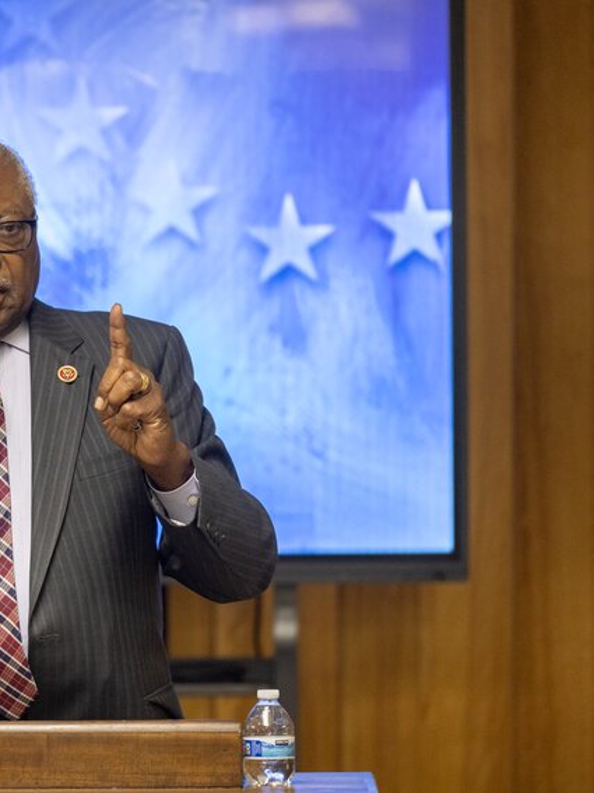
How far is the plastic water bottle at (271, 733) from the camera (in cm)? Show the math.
Endpoints: (268, 689), (269, 787)
Actual size ~ 13.3 cm
Apparent size = sqrt((269 - 268)**2 + (787 - 689)**2) = 98 px
Focal length ~ 5180 px
Distance = focal length * actual size / apparent size = 5180 * 13.3 / 98 = 703.0 cm
